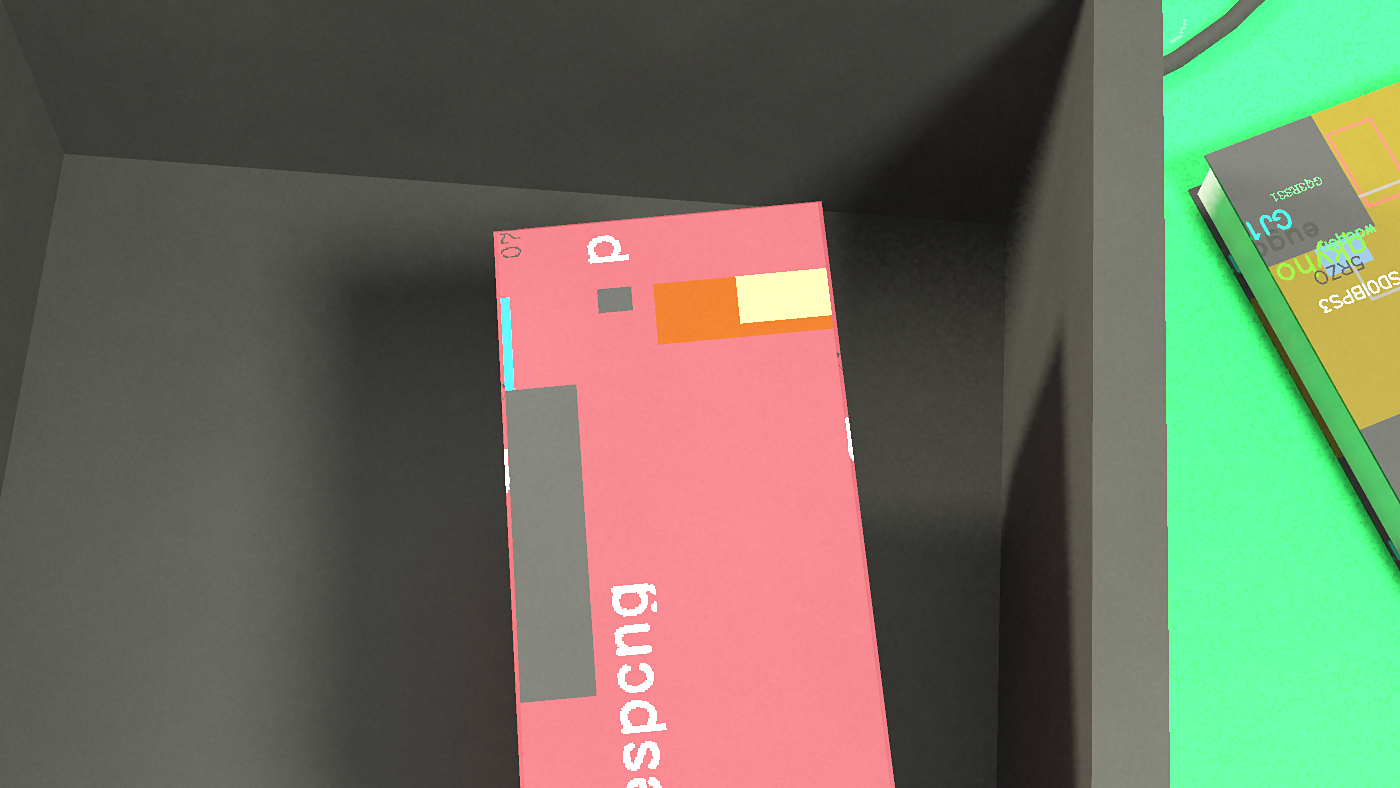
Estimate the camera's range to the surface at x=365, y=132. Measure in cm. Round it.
59 centimetres
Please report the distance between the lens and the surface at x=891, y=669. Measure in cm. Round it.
57 centimetres
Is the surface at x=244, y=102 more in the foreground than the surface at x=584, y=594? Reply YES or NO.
NO
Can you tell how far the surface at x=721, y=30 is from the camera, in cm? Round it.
54 centimetres
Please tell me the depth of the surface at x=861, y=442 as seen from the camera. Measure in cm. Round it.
59 centimetres
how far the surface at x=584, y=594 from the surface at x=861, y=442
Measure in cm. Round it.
15 centimetres
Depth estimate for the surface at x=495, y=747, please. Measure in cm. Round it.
56 centimetres
